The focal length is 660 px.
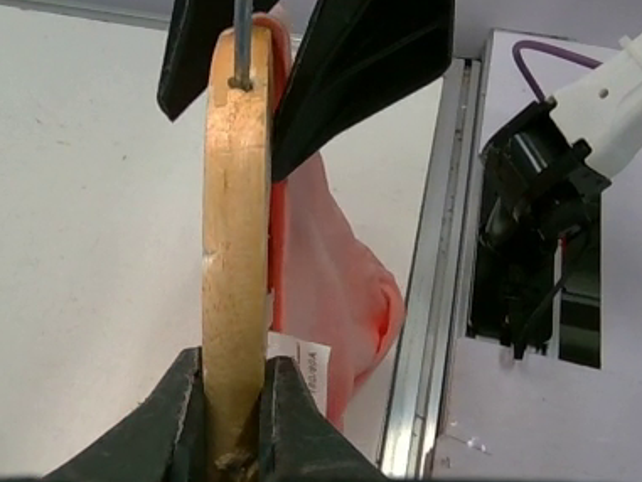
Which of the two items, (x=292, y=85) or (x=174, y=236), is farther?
(x=174, y=236)

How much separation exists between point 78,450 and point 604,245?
1.663ft

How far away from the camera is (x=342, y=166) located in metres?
0.679

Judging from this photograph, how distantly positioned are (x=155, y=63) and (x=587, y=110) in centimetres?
46.5

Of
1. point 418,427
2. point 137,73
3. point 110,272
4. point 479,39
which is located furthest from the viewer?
point 479,39

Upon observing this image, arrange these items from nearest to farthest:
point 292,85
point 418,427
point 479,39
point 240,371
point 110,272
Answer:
point 240,371
point 292,85
point 418,427
point 110,272
point 479,39

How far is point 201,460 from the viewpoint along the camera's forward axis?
84mm

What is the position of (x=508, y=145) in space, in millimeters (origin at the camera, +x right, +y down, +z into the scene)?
(143, -72, 528)

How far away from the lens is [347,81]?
0.225 meters

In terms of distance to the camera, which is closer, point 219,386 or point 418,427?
point 219,386

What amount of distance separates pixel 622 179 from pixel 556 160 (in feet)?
0.758

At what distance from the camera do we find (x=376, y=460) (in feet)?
1.680

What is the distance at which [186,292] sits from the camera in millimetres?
585

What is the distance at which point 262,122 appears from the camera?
0.384 ft

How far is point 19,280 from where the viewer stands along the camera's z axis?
0.580m

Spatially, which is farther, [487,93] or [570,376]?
[487,93]

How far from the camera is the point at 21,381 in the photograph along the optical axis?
20.74 inches

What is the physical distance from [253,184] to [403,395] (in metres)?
0.459

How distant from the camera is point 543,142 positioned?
1.685 ft

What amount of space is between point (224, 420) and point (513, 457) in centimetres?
45.8

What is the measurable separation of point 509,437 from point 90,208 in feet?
1.416

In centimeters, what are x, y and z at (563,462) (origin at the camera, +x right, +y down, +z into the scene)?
(19.0, 17.5, 52.2)

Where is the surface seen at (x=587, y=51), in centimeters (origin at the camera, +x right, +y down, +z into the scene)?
(29.8, -21.2, 78.6)
